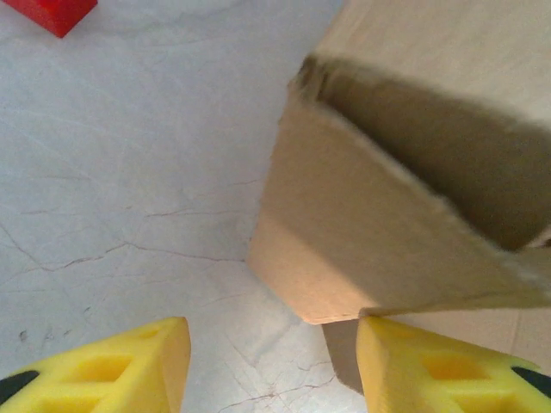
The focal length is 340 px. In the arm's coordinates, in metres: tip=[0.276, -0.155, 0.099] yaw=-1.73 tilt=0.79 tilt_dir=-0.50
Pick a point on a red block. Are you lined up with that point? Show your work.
Red block: at (58, 16)
Spot straight below the gripper: (219, 322)
Error right in the picture ≈ -0.088 m
Error up in the picture ≈ 0.145 m
Picture right, in the arm's axes = (cos(yaw), sin(yaw)) = (cos(-1.73), sin(-1.73)) = (-0.159, -0.987)
Picture up, in the arm's axes = (-sin(yaw), cos(yaw)) = (0.987, -0.159)
Move = error right × picture right + error up × picture up = -0.088 × (-0.159, -0.987) + 0.145 × (0.987, -0.159) = (0.157, 0.064) m
New position = tip + move = (0.276, -0.155) + (0.157, 0.064) = (0.433, -0.091) m
Distance to move = √(0.157² + 0.064²) = 0.170 m
Lined up (within 0.02 m)? 0.170 ≥ 0.02, so no
